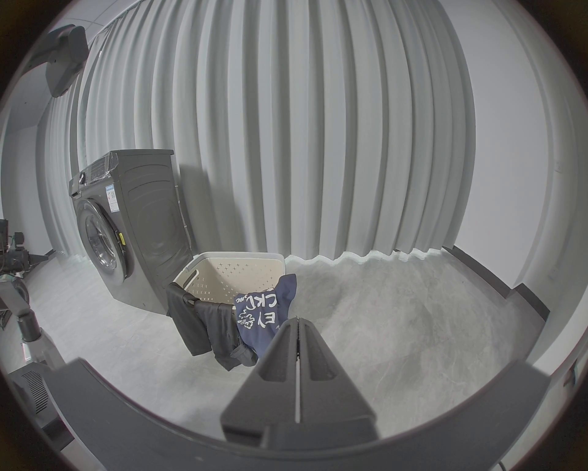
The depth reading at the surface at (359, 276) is 100.3 cm.
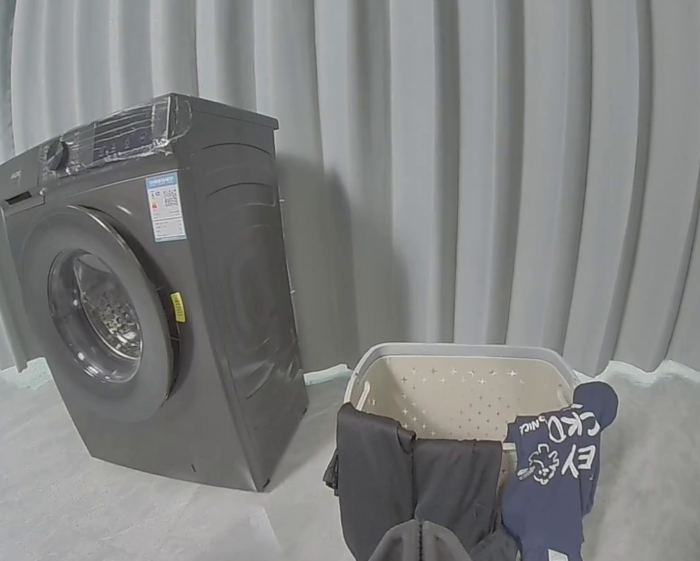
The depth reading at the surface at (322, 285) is 121.8 cm.
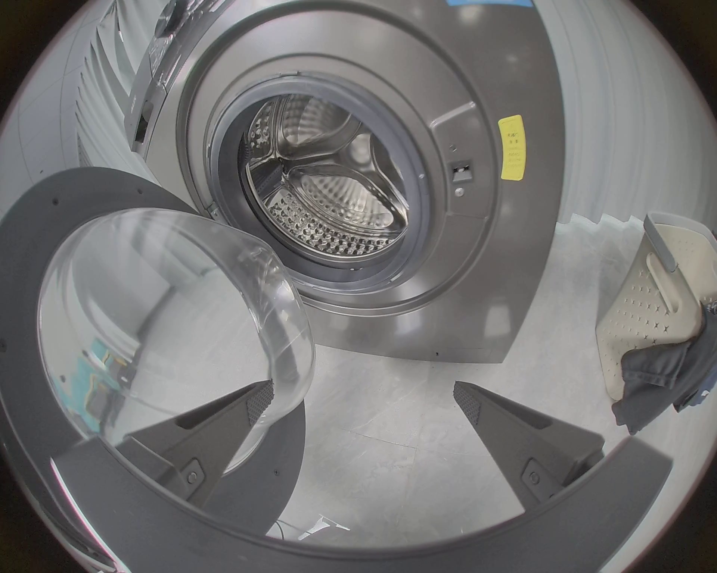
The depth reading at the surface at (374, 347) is 49.1 cm.
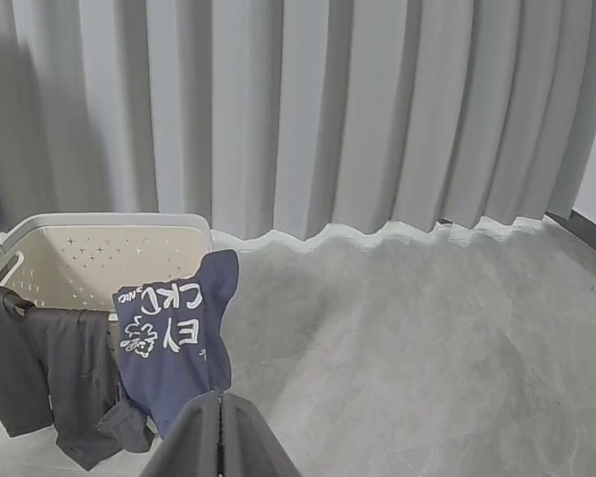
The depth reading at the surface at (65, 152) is 96.9 cm.
